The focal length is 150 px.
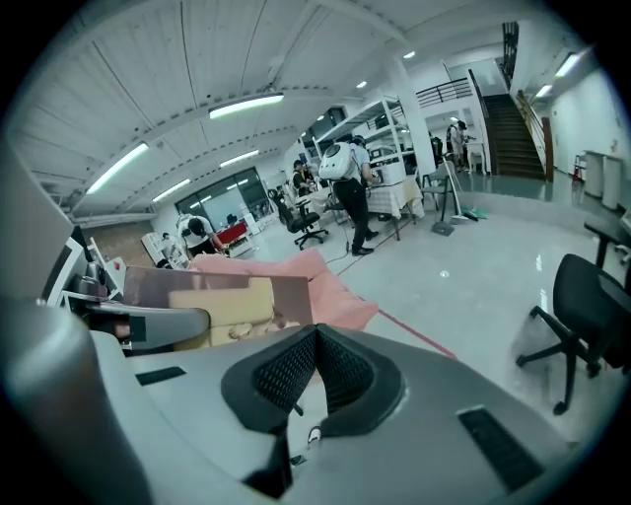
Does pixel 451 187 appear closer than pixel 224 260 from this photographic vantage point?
No

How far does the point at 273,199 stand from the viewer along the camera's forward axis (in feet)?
7.536

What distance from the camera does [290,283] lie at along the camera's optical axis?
0.716 feet

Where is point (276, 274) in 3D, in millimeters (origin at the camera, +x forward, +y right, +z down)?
(803, -228, 128)

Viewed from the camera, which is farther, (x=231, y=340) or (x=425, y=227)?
(x=425, y=227)

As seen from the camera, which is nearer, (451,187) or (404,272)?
(404,272)

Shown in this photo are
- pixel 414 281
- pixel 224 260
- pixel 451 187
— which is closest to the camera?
pixel 224 260

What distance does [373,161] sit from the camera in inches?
81.02

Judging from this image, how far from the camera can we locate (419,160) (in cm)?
188.9

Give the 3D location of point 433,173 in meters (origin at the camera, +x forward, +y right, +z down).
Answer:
(1.760, 1.745, -1.189)

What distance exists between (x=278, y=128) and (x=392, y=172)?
391.1 cm

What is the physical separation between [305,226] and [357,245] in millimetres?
988

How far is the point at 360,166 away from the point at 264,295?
1683mm

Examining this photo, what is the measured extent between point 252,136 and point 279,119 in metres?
0.915

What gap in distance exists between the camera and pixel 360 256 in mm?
1732

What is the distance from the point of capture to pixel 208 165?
346.8 cm

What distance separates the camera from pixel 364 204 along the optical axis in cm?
157.8

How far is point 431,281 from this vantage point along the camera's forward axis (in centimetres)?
103.2

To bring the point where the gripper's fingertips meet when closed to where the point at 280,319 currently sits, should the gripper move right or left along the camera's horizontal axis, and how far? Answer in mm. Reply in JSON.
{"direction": "left", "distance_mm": 43}

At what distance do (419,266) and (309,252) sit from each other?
3.490 feet

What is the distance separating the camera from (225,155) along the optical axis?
346.3 centimetres

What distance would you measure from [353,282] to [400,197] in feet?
3.584

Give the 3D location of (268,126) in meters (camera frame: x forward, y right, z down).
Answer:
(3.236, -1.335, -3.400)

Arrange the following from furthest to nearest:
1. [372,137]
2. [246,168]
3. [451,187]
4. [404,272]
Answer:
[246,168] > [372,137] > [451,187] > [404,272]

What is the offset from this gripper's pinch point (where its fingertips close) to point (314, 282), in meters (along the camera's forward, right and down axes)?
(0.733, -0.014, 0.124)

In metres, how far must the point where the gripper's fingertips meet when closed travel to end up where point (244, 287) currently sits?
0.101

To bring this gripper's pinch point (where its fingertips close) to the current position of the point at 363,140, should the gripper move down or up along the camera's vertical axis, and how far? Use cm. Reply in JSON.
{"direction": "up", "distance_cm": 140.7}
